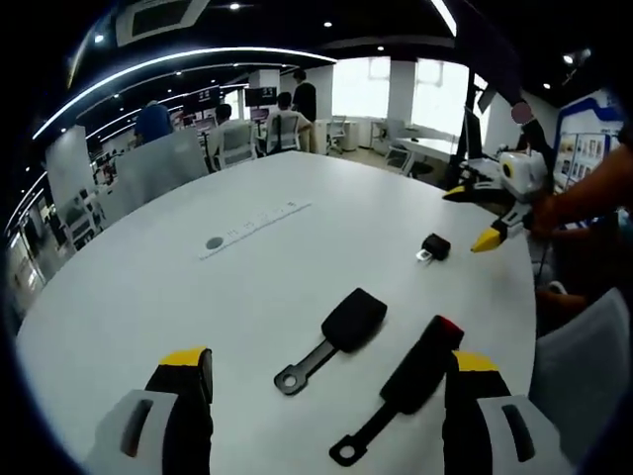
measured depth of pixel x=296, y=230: 419mm
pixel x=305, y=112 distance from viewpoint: 2512mm
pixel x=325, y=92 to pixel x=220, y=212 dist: 5202mm
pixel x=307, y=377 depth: 199mm
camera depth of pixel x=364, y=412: 168mm
